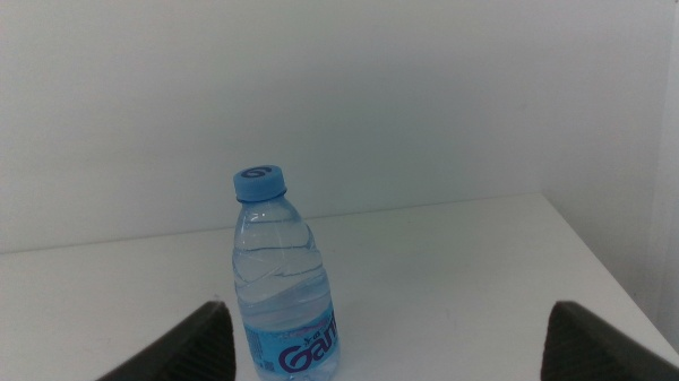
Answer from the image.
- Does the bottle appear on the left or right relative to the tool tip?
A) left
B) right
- A)
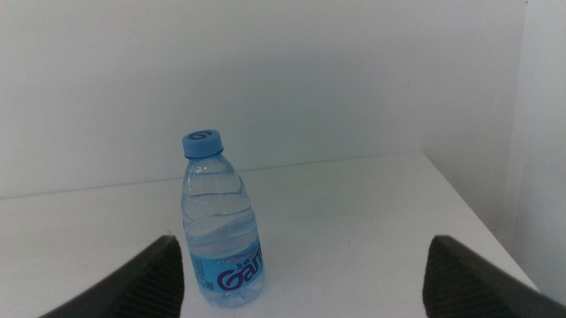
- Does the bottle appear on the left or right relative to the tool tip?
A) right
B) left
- B)
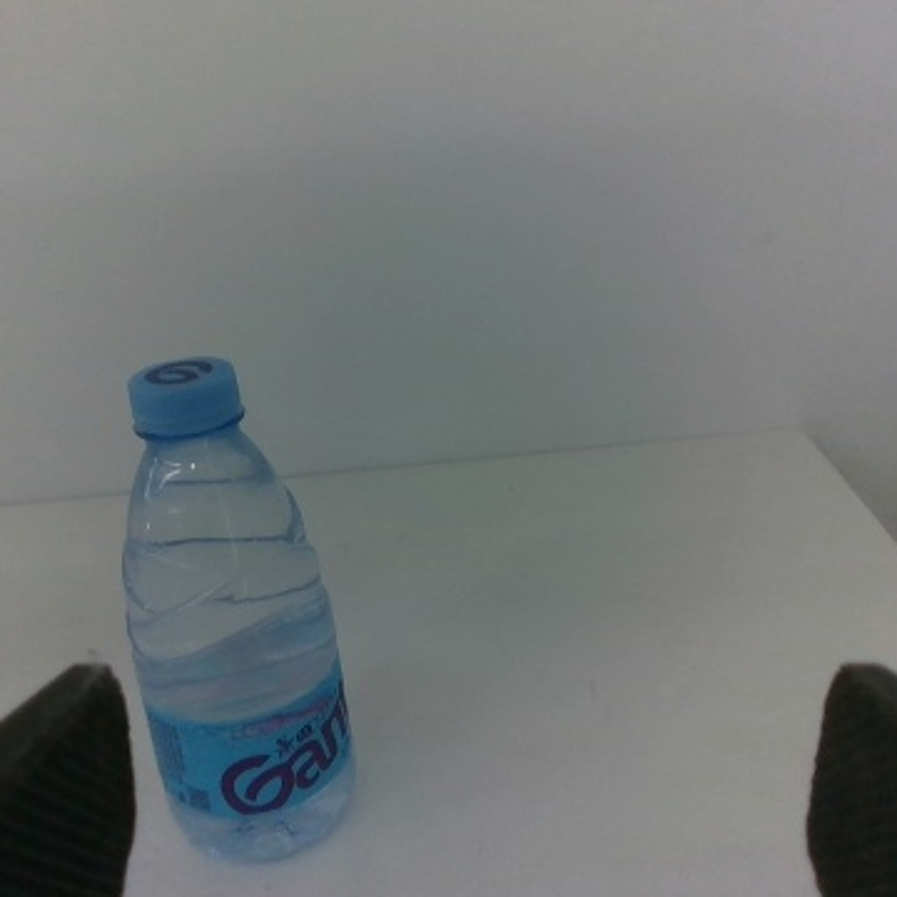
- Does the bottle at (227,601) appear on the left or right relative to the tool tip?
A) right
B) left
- B)
